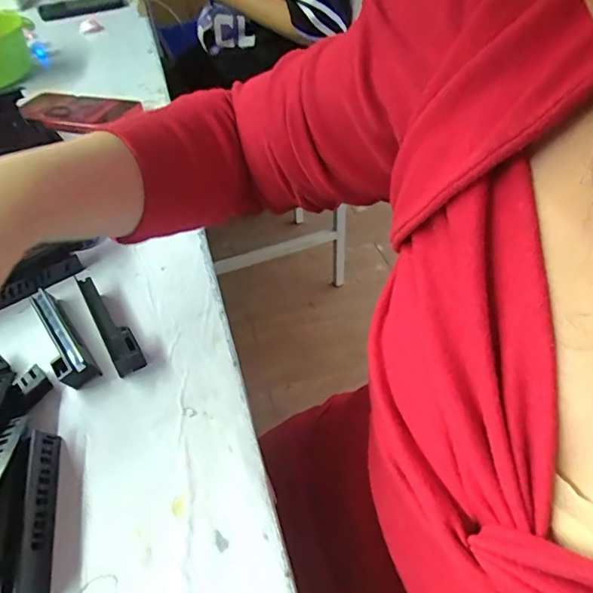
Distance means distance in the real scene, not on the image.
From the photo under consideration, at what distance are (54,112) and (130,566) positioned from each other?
0.555 m

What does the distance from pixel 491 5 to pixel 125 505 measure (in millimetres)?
311

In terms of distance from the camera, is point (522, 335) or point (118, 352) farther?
point (118, 352)

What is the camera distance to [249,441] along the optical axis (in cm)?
30.5

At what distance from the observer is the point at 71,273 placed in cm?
41.9

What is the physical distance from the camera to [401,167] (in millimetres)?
257

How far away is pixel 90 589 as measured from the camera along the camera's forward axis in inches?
9.88

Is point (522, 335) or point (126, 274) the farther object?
point (126, 274)

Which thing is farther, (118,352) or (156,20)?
(156,20)

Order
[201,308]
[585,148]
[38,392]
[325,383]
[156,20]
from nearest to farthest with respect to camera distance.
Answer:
[585,148], [38,392], [201,308], [156,20], [325,383]

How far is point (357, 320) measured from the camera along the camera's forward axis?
4.473 ft

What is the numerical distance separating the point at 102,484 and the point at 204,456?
61 millimetres

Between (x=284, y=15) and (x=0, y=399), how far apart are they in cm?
99.5

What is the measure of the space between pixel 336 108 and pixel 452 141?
4.11 inches

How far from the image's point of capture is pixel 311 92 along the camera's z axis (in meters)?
0.305

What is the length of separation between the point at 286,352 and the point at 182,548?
3.352ft

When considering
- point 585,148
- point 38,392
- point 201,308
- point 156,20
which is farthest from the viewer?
point 156,20

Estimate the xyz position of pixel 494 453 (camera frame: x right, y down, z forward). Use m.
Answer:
(0.082, 0.065, 0.203)

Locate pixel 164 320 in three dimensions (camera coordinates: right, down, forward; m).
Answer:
(-0.103, 0.019, 0.382)

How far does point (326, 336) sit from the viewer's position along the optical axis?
1.322 meters

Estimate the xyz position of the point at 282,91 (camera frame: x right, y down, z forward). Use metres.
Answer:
(-0.009, -0.133, 0.317)

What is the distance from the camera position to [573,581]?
173mm

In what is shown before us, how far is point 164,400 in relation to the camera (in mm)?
330
